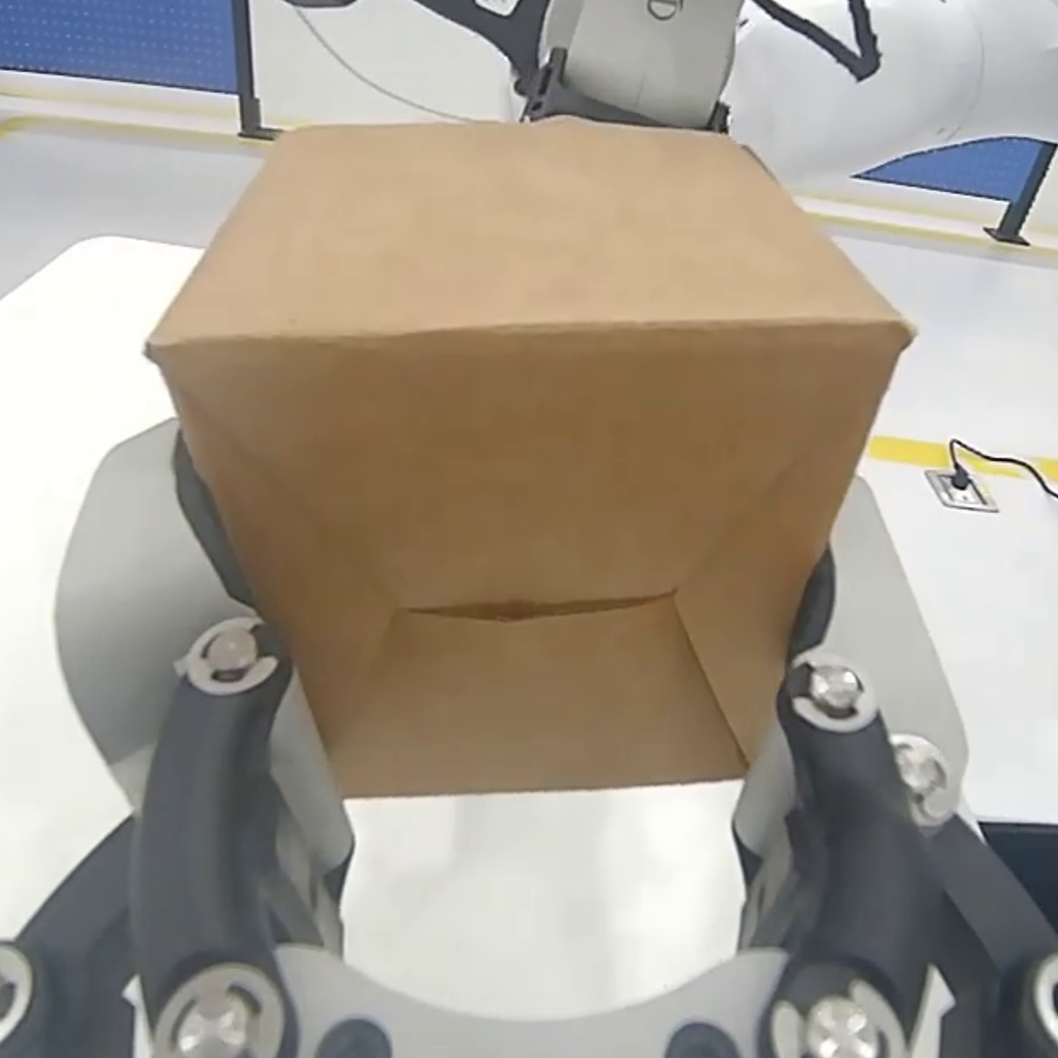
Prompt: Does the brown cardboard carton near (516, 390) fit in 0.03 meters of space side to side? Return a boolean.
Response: False

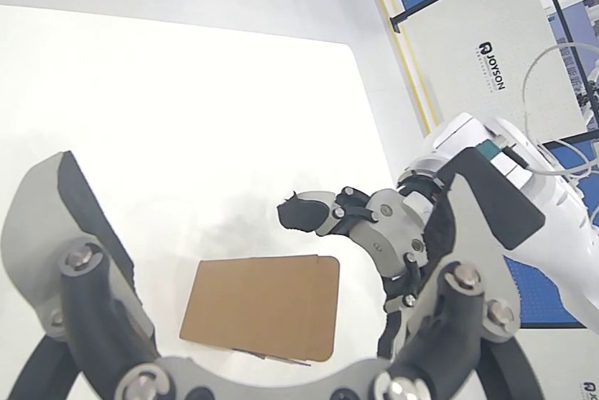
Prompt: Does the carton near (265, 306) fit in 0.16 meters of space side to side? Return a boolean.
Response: True

